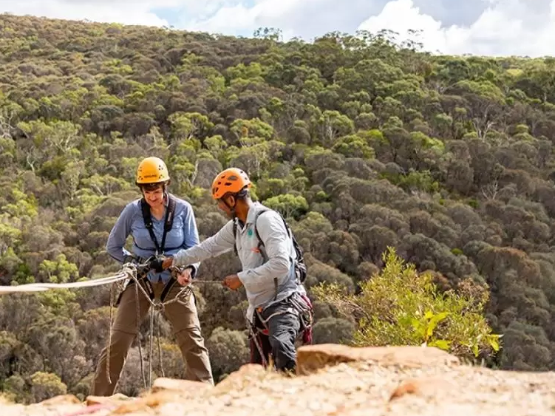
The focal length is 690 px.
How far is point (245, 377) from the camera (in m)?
3.793
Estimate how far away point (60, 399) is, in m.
3.840
